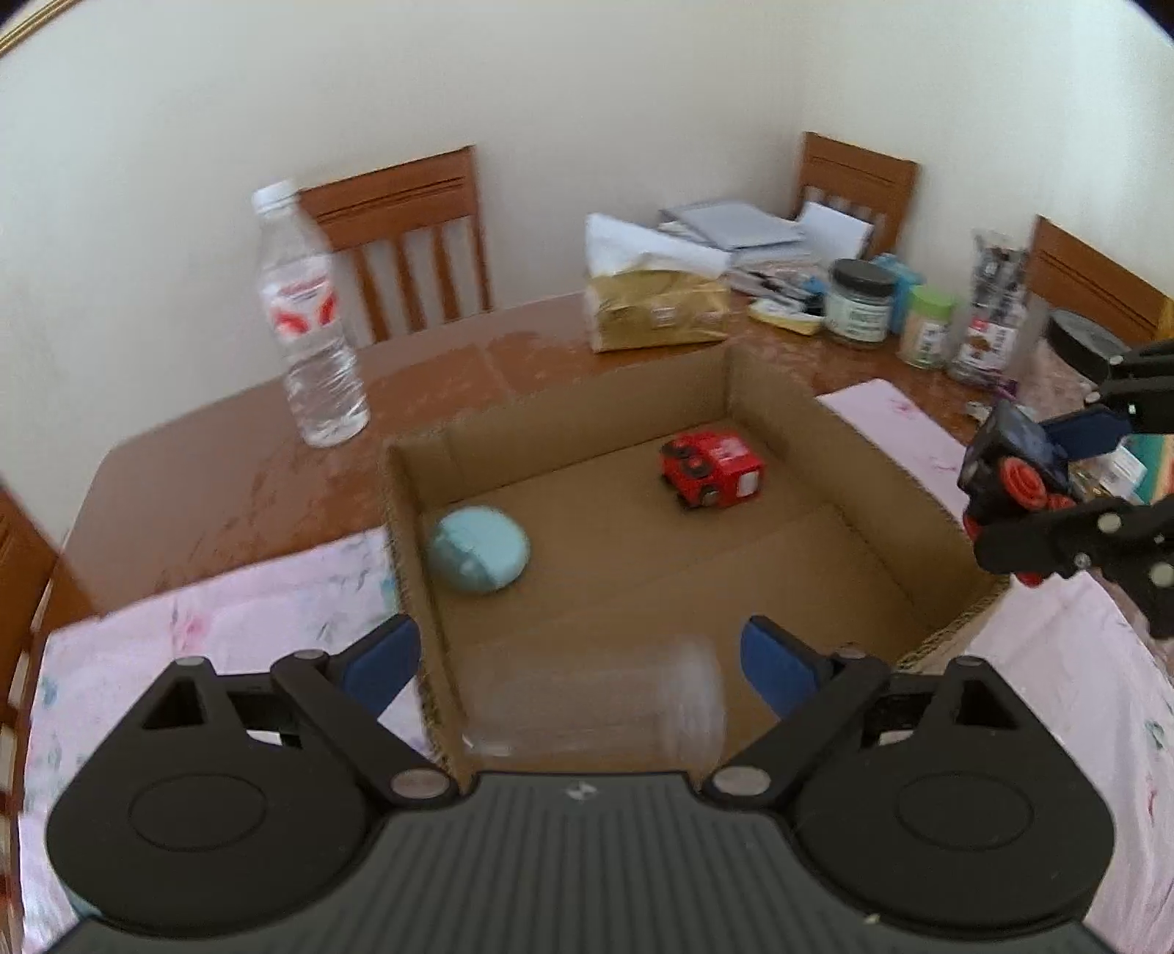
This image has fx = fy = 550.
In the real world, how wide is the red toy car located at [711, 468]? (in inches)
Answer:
Side to side, the width of the red toy car located at [711, 468] is about 2.4 inches.
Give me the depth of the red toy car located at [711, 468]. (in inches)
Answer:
The camera is separated from the red toy car located at [711, 468] by 12.3 inches.
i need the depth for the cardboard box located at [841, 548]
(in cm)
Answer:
The cardboard box located at [841, 548] appears at a camera distance of 28.9 centimeters.
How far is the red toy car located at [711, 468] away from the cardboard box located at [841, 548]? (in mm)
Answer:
The 3D distance between the red toy car located at [711, 468] and the cardboard box located at [841, 548] comes to 91 millimeters.
